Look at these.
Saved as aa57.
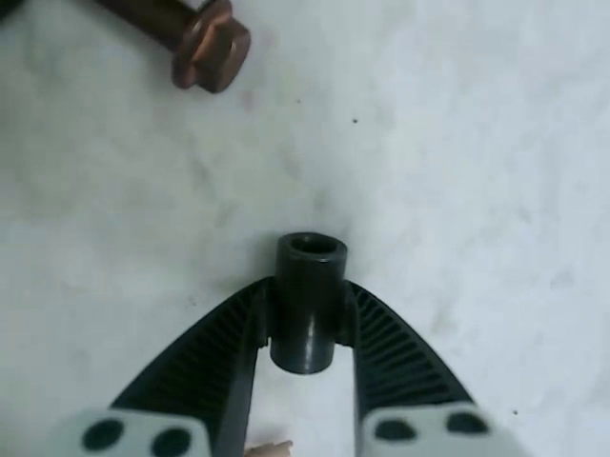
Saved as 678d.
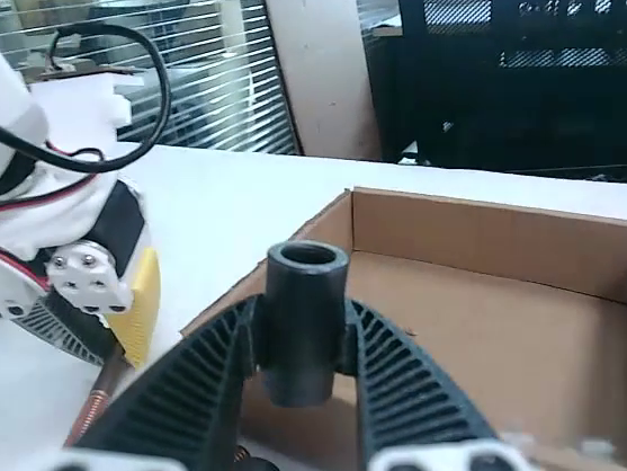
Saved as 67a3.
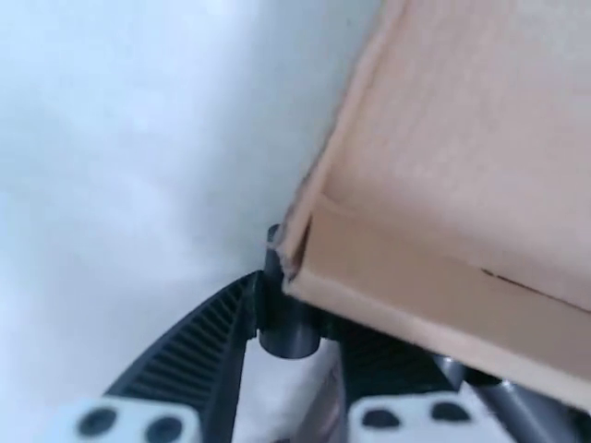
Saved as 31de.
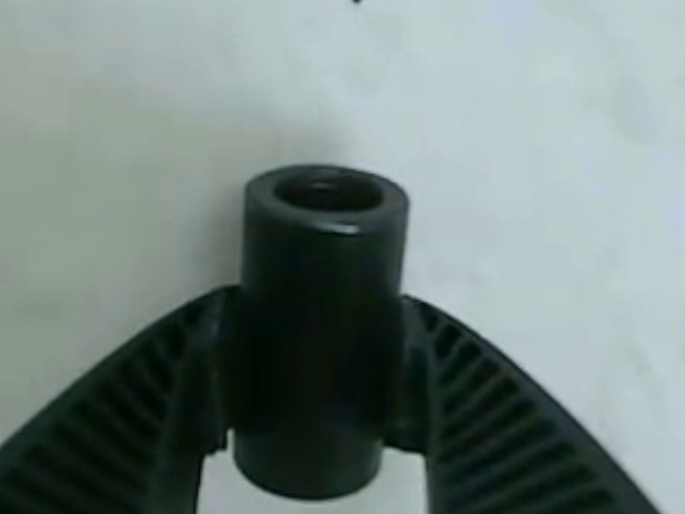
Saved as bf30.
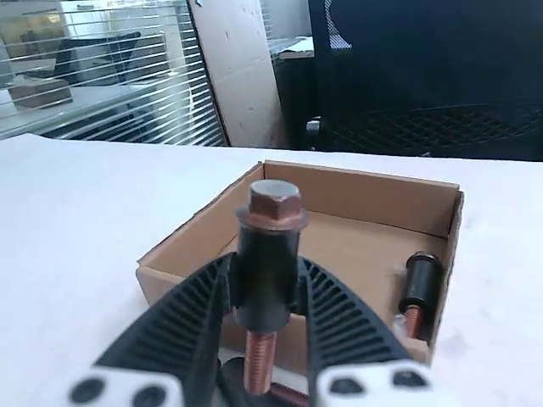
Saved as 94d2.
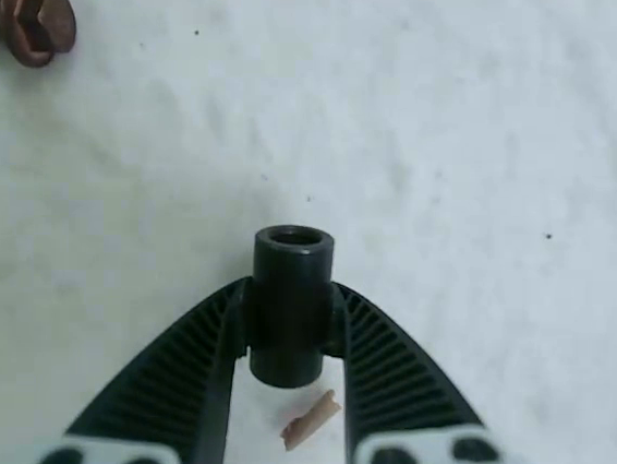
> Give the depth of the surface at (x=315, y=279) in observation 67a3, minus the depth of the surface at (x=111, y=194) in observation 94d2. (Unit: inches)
-1.9
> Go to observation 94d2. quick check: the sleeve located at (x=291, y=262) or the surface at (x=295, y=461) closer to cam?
sleeve located at (x=291, y=262)
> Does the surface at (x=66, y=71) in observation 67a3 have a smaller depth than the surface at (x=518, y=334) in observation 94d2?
Yes
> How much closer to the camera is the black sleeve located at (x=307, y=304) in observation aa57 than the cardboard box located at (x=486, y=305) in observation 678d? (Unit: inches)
6.1
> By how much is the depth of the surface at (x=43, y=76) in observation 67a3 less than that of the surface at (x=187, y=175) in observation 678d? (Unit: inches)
16.0
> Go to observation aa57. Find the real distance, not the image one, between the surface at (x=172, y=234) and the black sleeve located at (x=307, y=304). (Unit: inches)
1.6
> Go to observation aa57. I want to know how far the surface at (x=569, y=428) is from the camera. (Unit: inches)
5.7
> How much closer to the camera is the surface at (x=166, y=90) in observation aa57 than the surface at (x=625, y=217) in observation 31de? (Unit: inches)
0.9
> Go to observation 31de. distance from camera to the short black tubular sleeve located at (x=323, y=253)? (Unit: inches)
4.3
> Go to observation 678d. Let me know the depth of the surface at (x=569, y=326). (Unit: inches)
9.6
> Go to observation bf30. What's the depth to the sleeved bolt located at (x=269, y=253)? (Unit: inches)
4.5
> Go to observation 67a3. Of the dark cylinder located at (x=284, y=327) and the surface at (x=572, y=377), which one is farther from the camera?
dark cylinder located at (x=284, y=327)
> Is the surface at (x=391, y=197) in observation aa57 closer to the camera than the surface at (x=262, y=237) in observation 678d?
Yes
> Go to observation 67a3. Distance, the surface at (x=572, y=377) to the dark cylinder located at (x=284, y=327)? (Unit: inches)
2.8
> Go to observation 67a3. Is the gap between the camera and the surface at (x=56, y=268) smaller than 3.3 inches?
No
